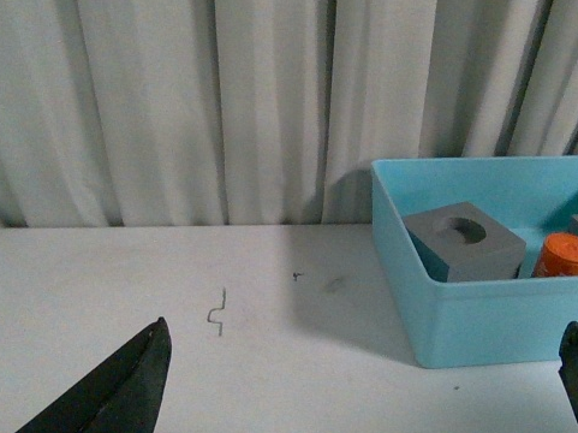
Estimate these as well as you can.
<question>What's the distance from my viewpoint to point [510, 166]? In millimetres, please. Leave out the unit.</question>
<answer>565</answer>
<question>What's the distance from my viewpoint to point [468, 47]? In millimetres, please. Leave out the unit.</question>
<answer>516</answer>
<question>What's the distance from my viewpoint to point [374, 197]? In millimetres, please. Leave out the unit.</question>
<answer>551</answer>
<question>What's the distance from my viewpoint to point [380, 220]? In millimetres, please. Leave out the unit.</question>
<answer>522</answer>
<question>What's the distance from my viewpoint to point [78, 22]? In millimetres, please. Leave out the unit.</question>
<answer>490</answer>
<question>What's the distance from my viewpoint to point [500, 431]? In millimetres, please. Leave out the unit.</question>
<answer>362</answer>
